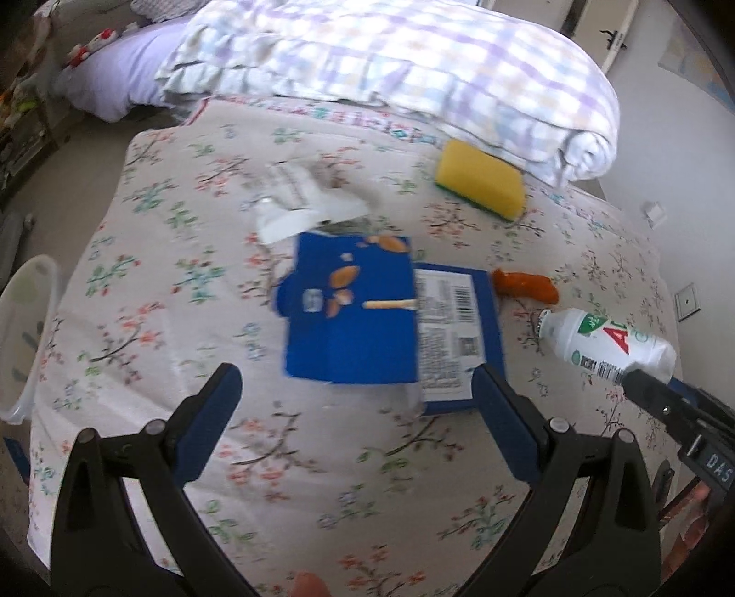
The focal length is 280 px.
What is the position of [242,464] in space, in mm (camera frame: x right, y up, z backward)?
(-62, -95, -122)

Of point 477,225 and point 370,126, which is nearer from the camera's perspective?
point 477,225

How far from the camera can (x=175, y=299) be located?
0.521 ft

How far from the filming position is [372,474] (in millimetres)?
131

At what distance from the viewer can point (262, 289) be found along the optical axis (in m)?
0.173

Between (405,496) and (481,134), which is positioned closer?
(405,496)

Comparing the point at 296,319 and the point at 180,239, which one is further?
the point at 180,239

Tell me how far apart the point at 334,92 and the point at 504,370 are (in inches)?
12.09

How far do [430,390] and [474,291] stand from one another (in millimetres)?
71

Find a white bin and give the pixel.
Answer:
(23, 322)

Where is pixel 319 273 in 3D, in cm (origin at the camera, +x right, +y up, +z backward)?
(-2.1, 0.9, -16.1)

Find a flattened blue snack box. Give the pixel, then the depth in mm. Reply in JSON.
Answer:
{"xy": [367, 322], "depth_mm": 150}

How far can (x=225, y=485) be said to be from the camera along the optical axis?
11.4cm

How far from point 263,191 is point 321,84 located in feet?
0.594

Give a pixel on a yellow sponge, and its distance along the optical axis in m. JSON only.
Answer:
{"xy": [480, 180], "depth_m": 0.220}

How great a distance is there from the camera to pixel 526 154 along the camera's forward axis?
24.1 centimetres

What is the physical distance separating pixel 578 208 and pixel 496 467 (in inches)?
13.89

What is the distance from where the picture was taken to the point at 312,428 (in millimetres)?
139

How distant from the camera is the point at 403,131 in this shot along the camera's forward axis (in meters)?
0.274

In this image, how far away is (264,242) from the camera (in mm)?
174

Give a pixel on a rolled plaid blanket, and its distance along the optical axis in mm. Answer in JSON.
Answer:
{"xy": [412, 60], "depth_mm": 212}

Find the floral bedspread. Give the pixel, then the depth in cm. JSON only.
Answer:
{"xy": [322, 482], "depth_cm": 12.5}
